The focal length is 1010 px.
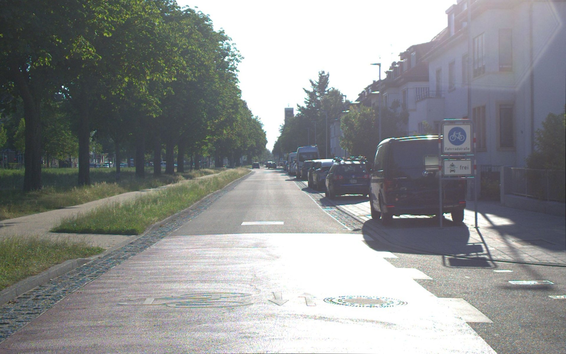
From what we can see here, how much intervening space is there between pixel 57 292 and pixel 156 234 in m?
10.0

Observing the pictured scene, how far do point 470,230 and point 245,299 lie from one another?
35.2 ft

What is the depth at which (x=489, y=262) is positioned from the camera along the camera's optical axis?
50.1 feet

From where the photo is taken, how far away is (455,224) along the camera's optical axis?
21993mm

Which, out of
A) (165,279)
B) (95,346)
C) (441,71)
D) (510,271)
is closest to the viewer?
(95,346)

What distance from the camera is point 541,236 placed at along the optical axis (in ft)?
60.7

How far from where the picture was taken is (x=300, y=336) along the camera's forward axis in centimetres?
821

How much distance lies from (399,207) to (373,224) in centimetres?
140

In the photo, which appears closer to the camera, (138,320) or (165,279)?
(138,320)

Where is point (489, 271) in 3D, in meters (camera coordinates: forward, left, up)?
(13.47, -2.78, -1.30)

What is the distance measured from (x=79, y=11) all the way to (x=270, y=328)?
63.0 feet

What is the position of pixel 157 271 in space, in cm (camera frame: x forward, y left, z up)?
(1292, 158, -125)

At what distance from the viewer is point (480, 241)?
17908 millimetres

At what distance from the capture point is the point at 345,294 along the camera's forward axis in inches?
422

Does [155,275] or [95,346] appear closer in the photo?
[95,346]

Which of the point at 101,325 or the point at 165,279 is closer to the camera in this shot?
the point at 101,325

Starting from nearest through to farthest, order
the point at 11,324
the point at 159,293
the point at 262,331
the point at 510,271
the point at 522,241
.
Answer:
the point at 262,331 < the point at 11,324 < the point at 159,293 < the point at 510,271 < the point at 522,241

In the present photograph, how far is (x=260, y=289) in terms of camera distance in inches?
426

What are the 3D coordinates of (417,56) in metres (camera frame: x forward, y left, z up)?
(77.29, -10.46, 8.87)

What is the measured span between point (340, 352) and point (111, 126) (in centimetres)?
4147

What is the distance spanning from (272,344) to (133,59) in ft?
92.4

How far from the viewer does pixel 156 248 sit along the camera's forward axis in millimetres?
17277

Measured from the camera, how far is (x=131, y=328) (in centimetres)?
860
